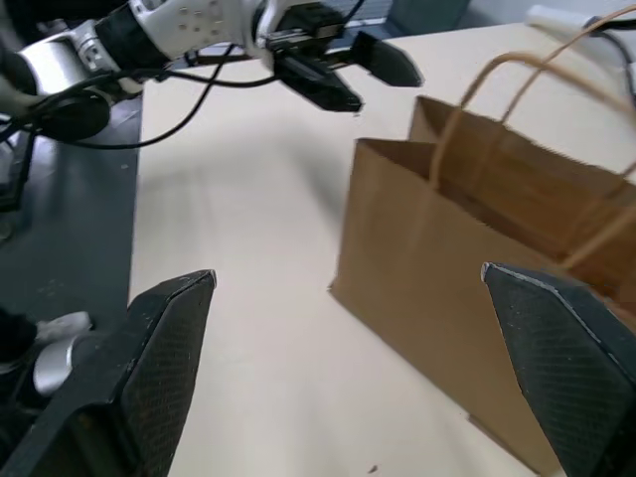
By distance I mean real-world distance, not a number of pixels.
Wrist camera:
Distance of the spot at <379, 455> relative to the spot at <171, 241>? 24.7 centimeters
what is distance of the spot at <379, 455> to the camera 24.5 centimeters
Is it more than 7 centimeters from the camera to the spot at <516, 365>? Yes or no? yes
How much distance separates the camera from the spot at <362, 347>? 29.5 centimeters
